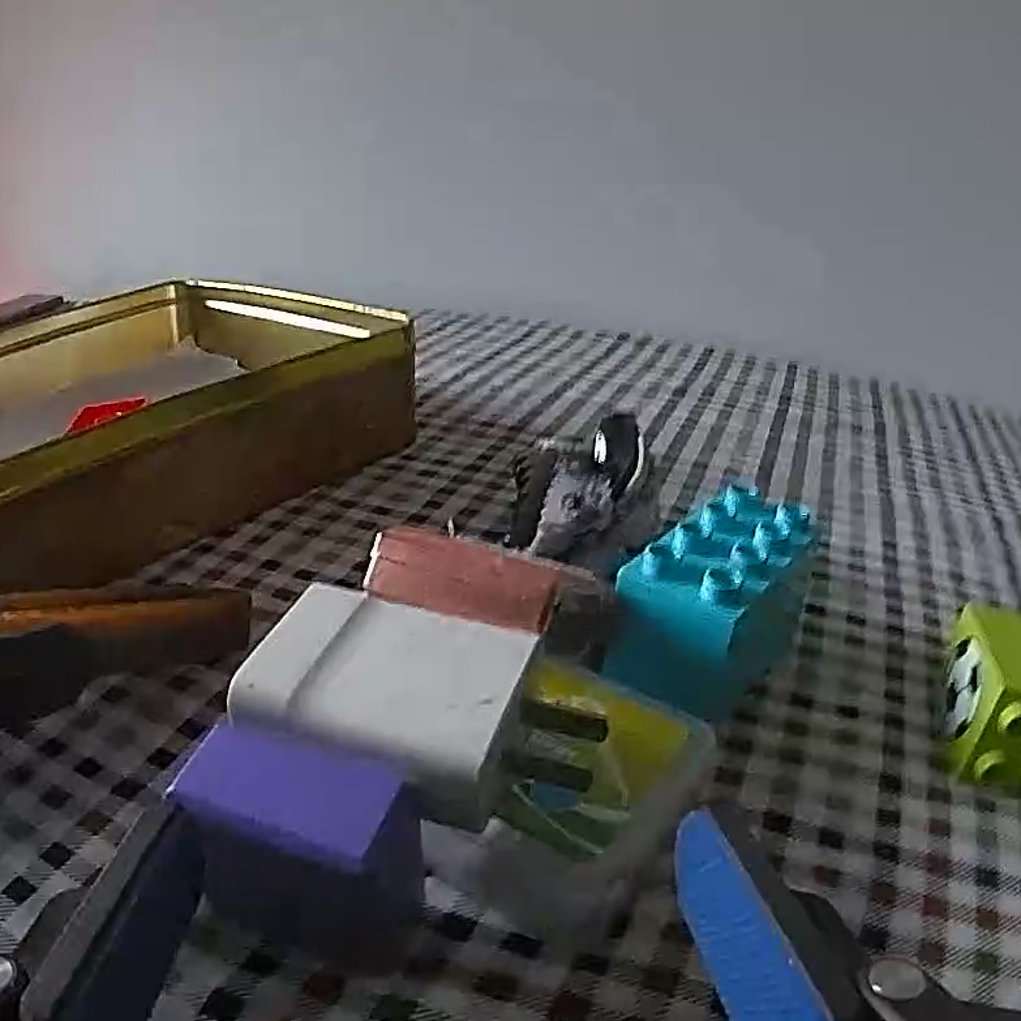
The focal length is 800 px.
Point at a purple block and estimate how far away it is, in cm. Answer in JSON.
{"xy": [307, 831], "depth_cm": 11.5}
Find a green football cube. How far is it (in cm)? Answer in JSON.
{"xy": [1016, 707], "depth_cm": 14.9}
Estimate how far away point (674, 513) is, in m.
0.283
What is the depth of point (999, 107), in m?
0.325
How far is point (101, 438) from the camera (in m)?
0.222
